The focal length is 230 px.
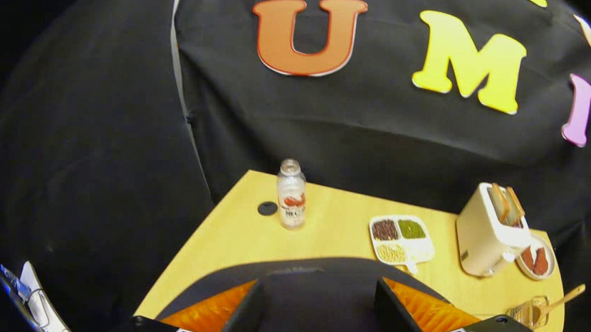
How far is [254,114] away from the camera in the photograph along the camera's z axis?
2.278ft

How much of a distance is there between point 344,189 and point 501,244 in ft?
1.642

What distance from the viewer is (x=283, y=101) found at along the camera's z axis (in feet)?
2.134

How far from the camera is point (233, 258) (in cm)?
43.8

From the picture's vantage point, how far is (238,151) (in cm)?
80.6

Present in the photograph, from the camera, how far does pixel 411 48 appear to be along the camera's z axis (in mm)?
463

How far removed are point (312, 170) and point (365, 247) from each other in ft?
1.107

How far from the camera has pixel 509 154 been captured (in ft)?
1.520

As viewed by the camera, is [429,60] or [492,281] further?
[429,60]

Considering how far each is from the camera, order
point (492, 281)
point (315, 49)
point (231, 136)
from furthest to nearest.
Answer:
point (231, 136)
point (315, 49)
point (492, 281)

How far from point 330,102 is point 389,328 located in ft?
1.972

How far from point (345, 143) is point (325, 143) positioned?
0.198ft

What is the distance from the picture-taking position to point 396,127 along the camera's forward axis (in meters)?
0.565

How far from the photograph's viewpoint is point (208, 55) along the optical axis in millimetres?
621

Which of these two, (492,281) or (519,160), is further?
(519,160)

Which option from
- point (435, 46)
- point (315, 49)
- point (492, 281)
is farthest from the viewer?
point (315, 49)

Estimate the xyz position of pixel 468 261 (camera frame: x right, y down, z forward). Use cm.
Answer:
(36.4, 22.5, 33.7)

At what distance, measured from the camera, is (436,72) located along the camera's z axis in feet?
1.515

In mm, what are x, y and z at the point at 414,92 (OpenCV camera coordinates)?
(303, -232, 512)

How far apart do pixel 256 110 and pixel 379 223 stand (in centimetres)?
51.4

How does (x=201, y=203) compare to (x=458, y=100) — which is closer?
(x=458, y=100)

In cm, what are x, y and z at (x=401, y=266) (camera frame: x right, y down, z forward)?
(21.4, 23.3, 38.8)

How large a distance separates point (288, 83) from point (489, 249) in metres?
0.683
